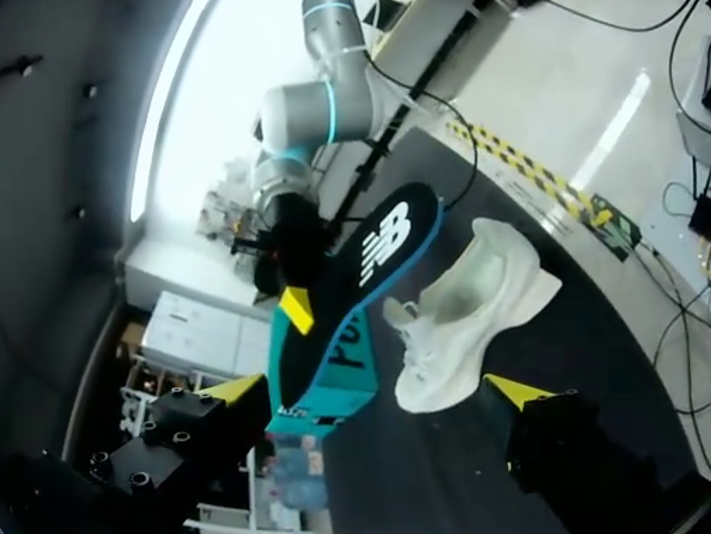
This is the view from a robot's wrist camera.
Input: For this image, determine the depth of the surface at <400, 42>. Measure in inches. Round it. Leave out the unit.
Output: 92
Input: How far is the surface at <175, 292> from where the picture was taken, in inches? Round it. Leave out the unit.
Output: 130
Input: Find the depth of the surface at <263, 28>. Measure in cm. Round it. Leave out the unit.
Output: 209
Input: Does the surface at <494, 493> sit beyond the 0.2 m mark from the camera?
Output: yes
